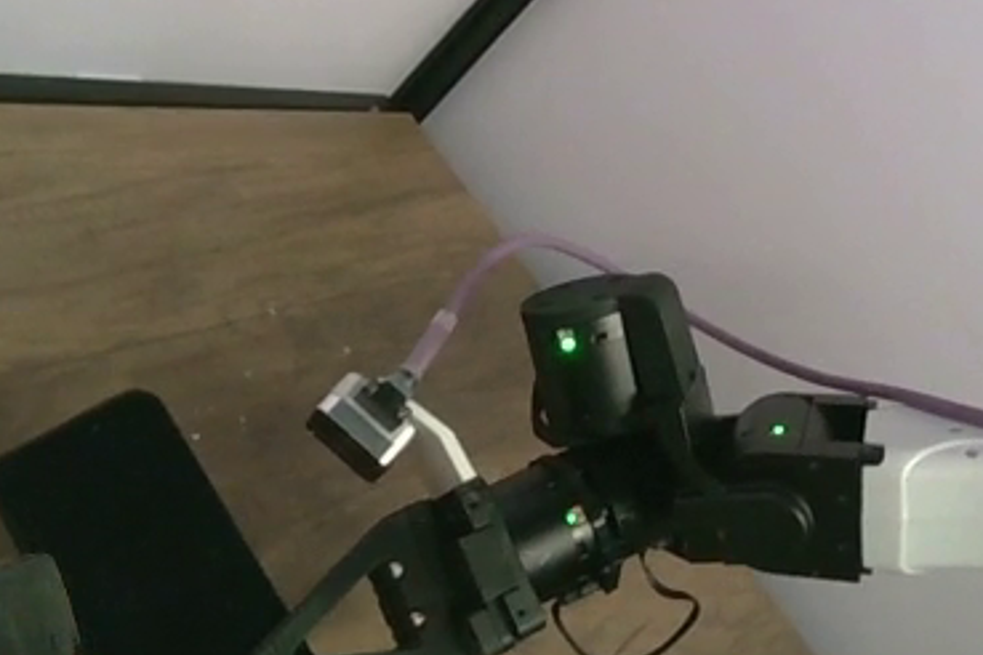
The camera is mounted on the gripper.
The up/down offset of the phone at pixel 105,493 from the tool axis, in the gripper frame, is 208 mm down.
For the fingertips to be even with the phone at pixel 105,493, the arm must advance 276 mm.
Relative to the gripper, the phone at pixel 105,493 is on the left.
